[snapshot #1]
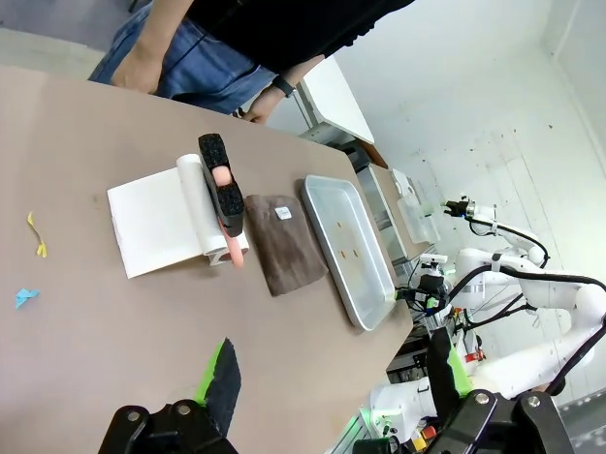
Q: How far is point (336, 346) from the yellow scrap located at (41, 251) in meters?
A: 0.51
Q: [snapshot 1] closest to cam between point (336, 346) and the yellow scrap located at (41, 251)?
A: yellow scrap located at (41, 251)
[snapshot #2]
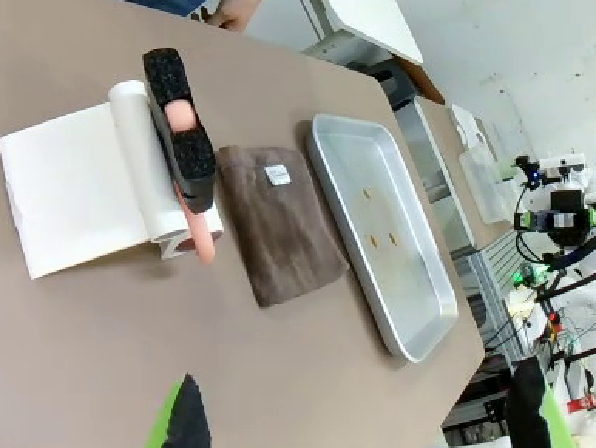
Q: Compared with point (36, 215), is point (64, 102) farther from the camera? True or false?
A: True
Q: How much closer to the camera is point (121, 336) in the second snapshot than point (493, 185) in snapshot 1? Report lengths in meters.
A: 2.76
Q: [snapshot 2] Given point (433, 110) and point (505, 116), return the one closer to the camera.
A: point (433, 110)
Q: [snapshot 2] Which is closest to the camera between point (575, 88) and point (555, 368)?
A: point (555, 368)
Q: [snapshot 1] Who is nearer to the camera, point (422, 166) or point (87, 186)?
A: point (87, 186)
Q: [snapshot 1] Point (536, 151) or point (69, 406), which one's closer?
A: point (69, 406)
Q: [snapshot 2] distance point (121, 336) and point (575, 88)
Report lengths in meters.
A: 3.48
